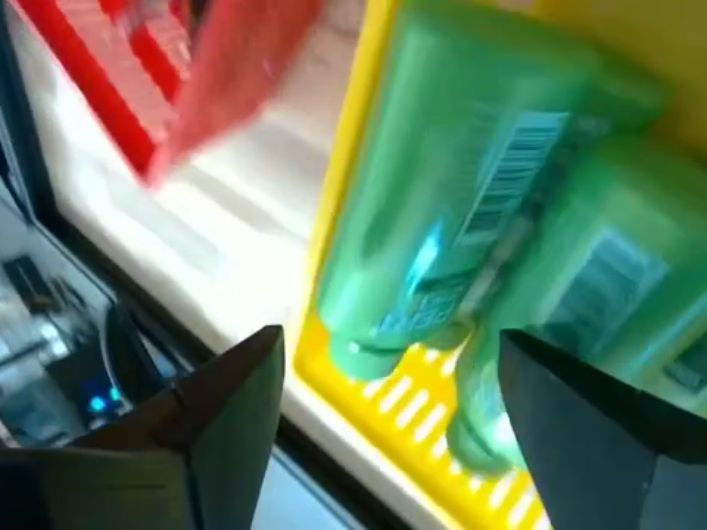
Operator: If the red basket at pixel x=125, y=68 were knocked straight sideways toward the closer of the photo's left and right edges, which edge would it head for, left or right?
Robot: left
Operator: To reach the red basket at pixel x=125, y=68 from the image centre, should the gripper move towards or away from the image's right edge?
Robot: away from
